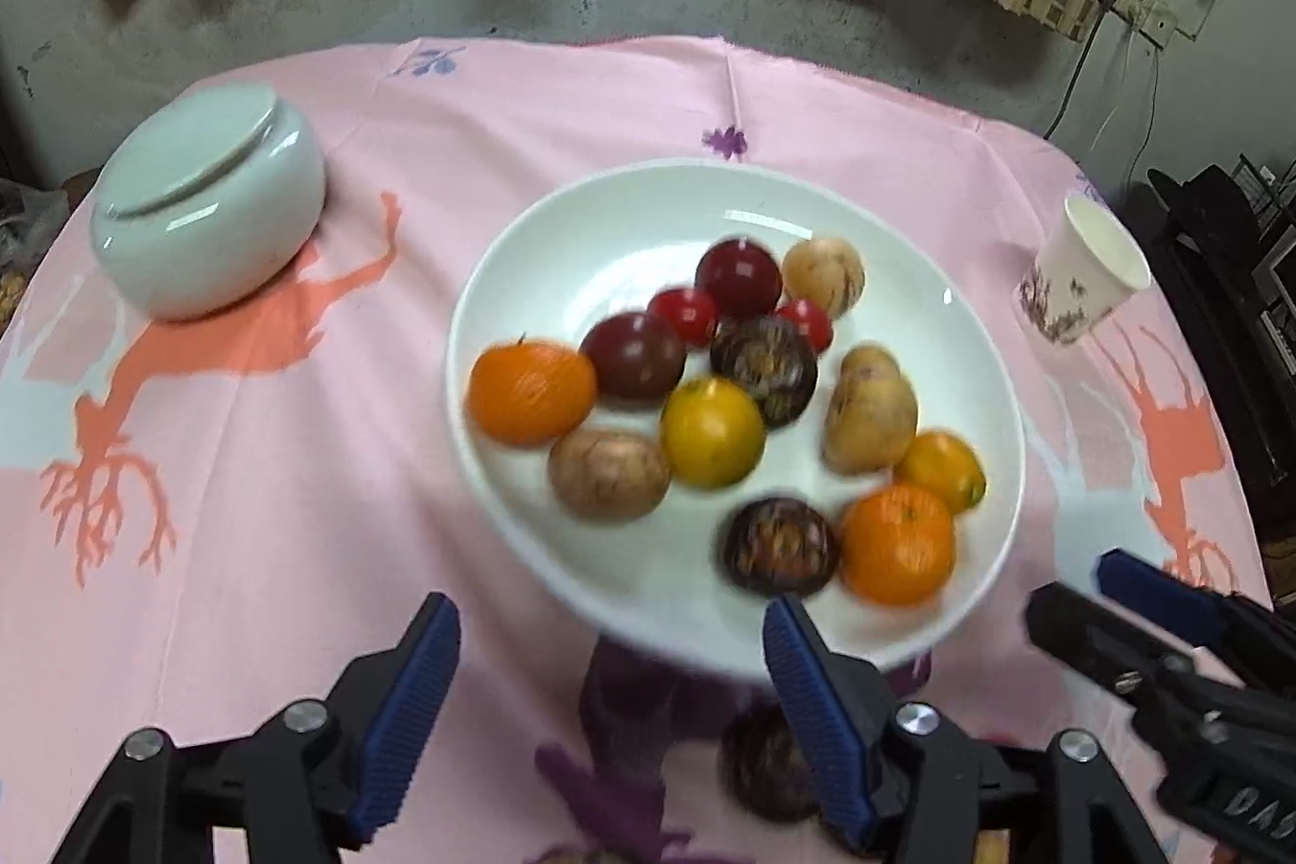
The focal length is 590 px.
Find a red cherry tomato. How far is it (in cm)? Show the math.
Position in the image: (686, 310)
Edges: (664, 290), (714, 334)
Apparent size = √((714 - 664)² + (334 - 290)²) = 67 px
Actual size ≈ 2.8 cm
Distance from the camera = focal length · actual size / apparent size = 590 · 2.8 / 67 = 24.7 cm
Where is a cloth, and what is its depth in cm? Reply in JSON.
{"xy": [175, 522], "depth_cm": 19.9}
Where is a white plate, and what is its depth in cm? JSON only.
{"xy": [617, 237], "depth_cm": 27.6}
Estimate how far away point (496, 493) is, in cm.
19.2
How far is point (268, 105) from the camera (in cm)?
21.7
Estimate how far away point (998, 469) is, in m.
0.225
